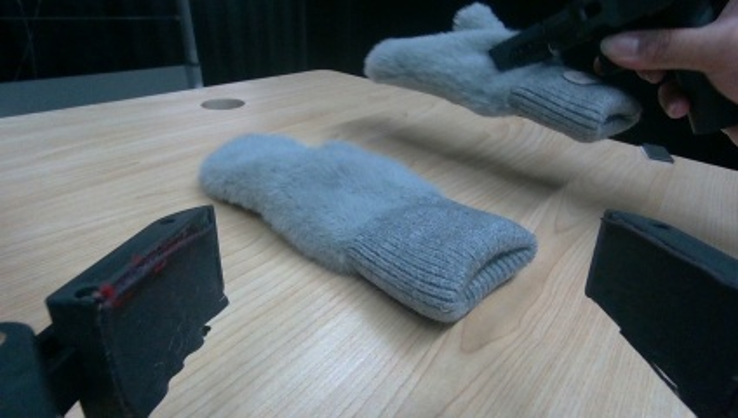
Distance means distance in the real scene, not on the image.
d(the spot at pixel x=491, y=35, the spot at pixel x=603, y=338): 22.9 cm.
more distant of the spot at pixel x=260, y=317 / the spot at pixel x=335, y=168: The spot at pixel x=335, y=168.
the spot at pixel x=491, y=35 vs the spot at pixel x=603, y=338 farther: The spot at pixel x=491, y=35.
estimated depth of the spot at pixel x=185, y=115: 40.8 cm.
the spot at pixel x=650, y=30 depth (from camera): 21.6 cm.
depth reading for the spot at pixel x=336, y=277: 19.7 cm.
